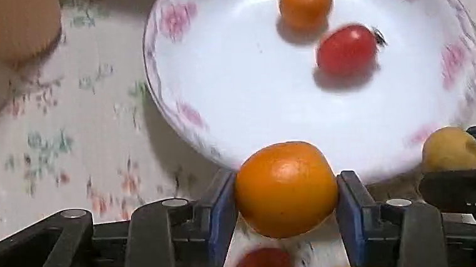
Question: Does the red tomato located at column 346, row 48 measure narrower than 5 cm? Answer yes or no.
Answer: yes

Question: From the camera's view, compared with the red tomato located at column 346, row 48, is the plate located at column 192, row 116 right or left?
Answer: left

Question: Starting from the red tomato located at column 346, row 48, which way in the image do you go to reach the plate located at column 192, row 116: up or down?
Answer: down

